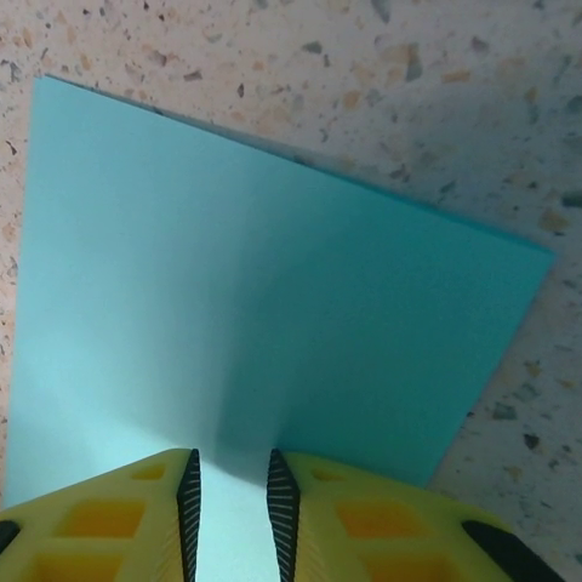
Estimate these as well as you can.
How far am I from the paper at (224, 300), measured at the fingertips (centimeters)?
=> 3.4cm away.
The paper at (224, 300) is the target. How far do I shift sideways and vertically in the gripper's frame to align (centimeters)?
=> Go 0.3cm left and 3.3cm up.
